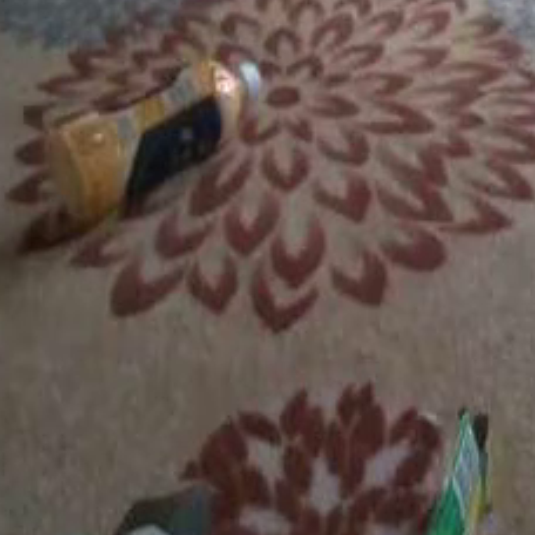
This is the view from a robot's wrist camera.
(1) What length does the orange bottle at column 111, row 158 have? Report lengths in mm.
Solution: Somewhere around 215 mm.
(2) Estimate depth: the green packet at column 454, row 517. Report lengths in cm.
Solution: Roughly 39.2 cm.
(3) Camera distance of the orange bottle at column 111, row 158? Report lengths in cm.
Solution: Somewhere near 66.4 cm.
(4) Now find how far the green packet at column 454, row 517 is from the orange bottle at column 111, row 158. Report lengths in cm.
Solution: I'd say 41.2 cm.
